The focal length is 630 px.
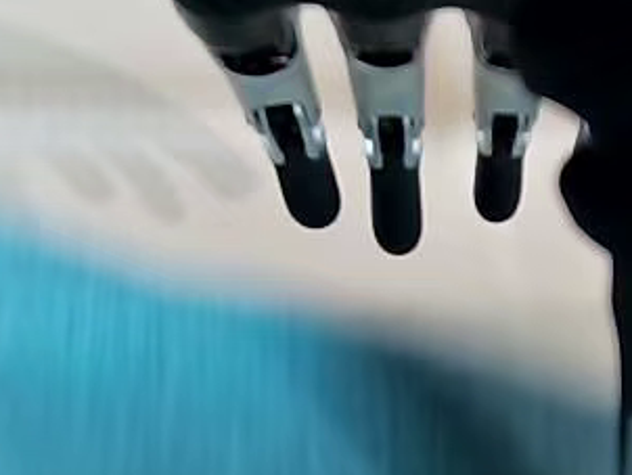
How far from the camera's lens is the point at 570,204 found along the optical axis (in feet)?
0.212

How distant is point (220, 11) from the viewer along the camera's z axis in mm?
74

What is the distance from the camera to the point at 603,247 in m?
0.063

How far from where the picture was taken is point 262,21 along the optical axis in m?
0.110
